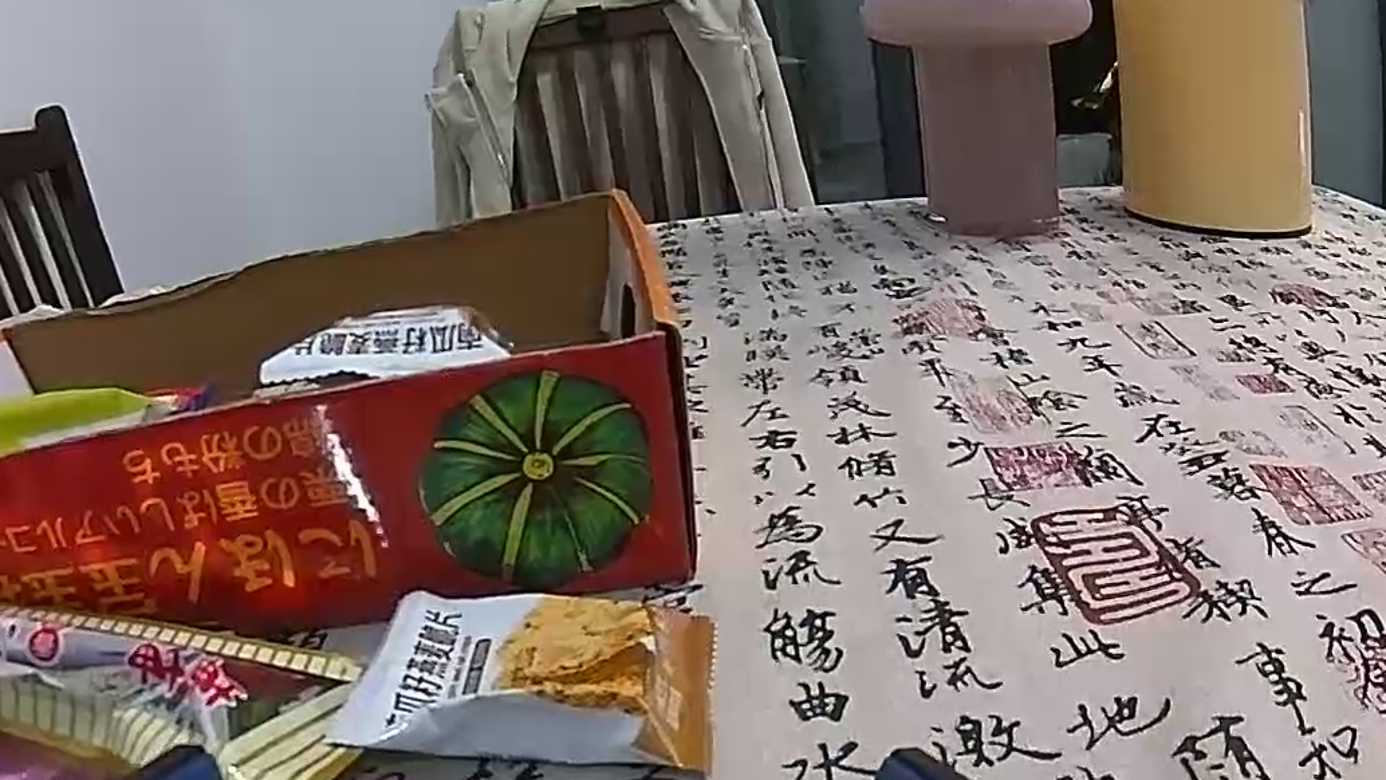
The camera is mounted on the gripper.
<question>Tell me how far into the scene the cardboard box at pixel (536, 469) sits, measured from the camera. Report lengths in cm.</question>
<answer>24.5 centimetres</answer>
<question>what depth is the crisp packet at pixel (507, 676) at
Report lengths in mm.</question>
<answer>207 millimetres</answer>
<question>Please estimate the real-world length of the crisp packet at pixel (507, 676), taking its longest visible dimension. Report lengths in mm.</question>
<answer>75 millimetres</answer>
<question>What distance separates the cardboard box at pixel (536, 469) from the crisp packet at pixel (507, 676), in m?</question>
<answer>0.059 metres</answer>
